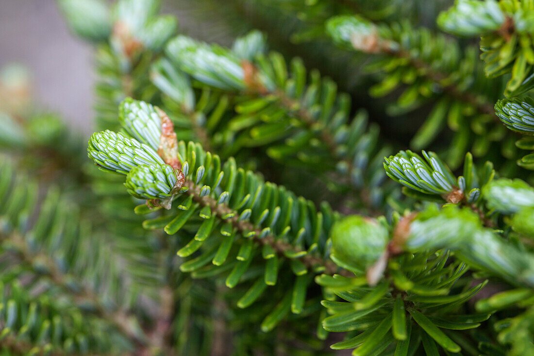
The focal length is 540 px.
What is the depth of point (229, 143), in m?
0.20
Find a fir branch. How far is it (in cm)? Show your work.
Position in the image: (395, 48)
Edge pixels: (331, 19), (496, 117)
Span in the image = sqrt((496 - 331)^2 + (117 - 19)^2) = 192 px
Physical span ≈ 6.9 cm
Depth = focal length * physical span / span in the image = 540 * 6.9 / 192 = 19.4 cm
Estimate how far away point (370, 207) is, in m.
0.20
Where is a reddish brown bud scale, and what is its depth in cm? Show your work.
Position in the image: (168, 142)
Edge pixels: (158, 107), (175, 169)
Span in the image = sqrt((175 - 158)^2 + (169 - 107)^2) = 64 px
Physical span ≈ 1.9 cm
Depth = focal length * physical span / span in the image = 540 * 1.9 / 64 = 16.0 cm
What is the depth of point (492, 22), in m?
0.15
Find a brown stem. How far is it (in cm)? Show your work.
Position in the image: (257, 232)
Edge pixels: (186, 185), (348, 274)
Span in the image = sqrt((348 - 186)^2 + (274 - 185)^2) = 185 px
Physical span ≈ 5.8 cm
Depth = focal length * physical span / span in the image = 540 * 5.8 / 185 = 16.9 cm
